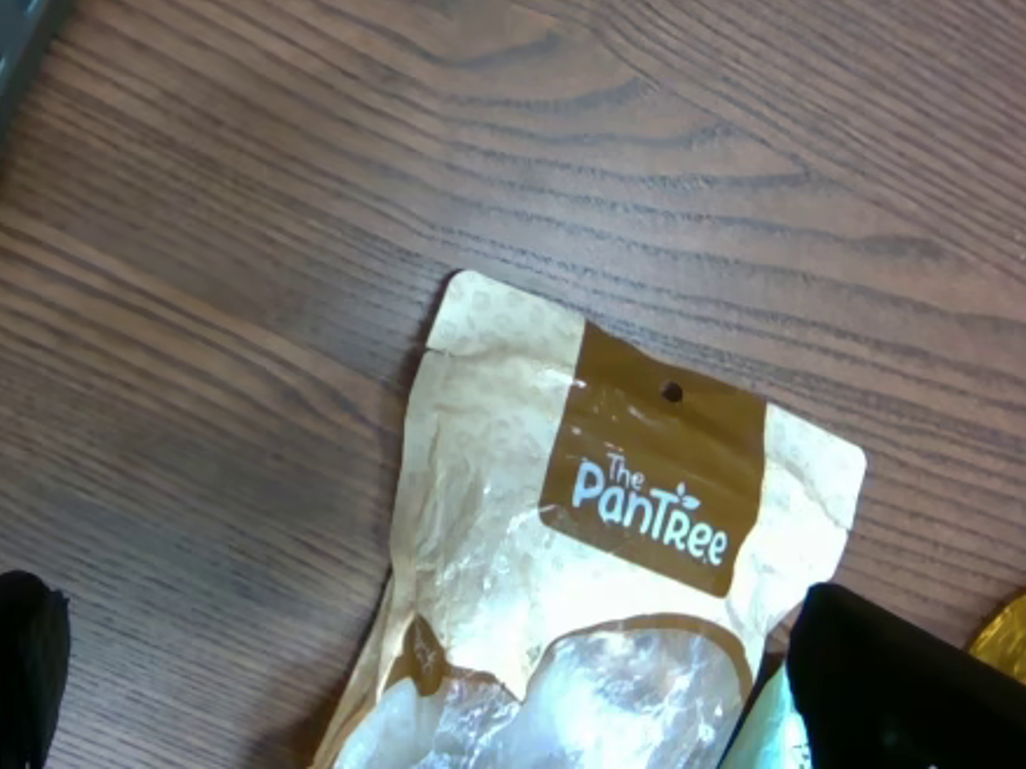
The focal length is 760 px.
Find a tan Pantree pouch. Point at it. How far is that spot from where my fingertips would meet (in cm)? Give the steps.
Where the fingertips would meet: at (409, 619), depth ≈ 9.5 cm
Tan Pantree pouch: at (627, 503), depth ≈ 21.4 cm
Forward = object depth - fingertip depth = 21.4 - 9.5 = 11.9 cm
Right of the fingertips ≈ 6.0 cm
Down from the fingertips ≈ 1.0 cm
Total distance = sqrt(forward^2 + right^2 + down^2) = sqrt(11.9^2 + 6.0^2 + 1.0^2) = 13.4 cm
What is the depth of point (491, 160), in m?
0.234
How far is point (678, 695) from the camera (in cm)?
22.5
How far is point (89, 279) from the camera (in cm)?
22.6
